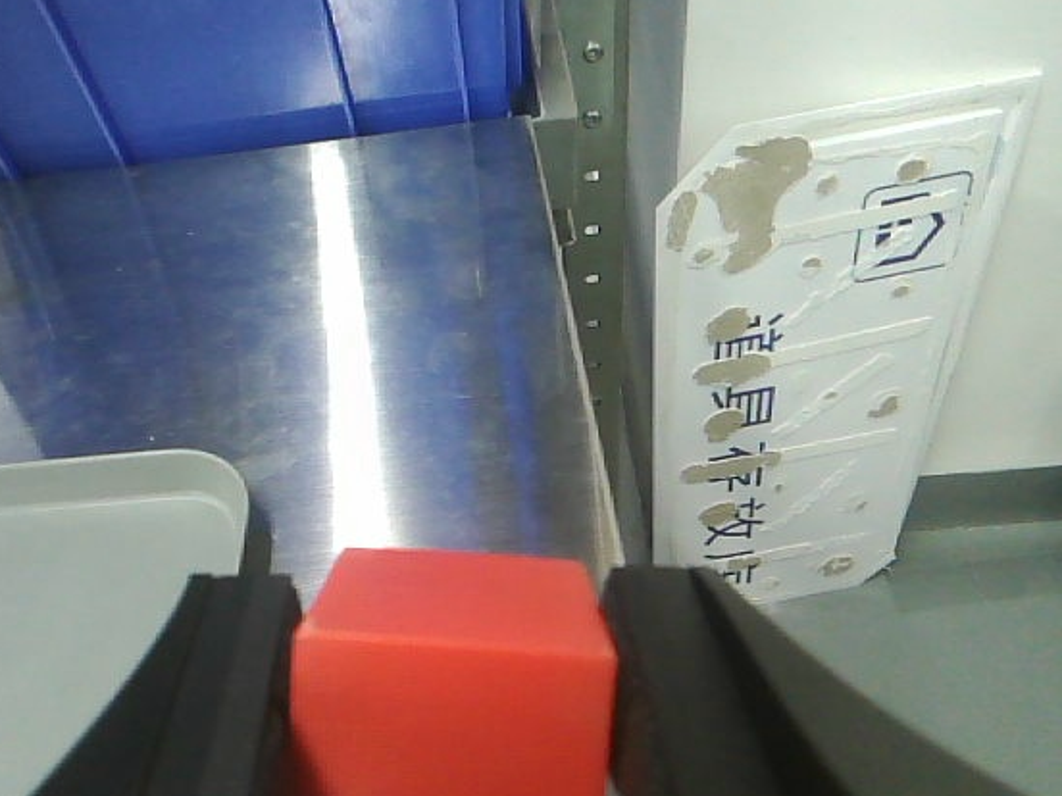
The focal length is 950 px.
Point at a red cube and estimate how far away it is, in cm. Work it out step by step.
Location: (453, 698)
Edge pixels: (291, 710), (612, 710)
Span in pixels = 612 − 291 = 321 px
Physical span ≈ 3.3 cm
Depth = focal length × physical span ÷ span in pixels = 950 × 3.3 ÷ 321 = 9.8 cm
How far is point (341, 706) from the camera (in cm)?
9.8
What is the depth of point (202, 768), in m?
0.082
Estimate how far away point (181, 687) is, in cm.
9.2
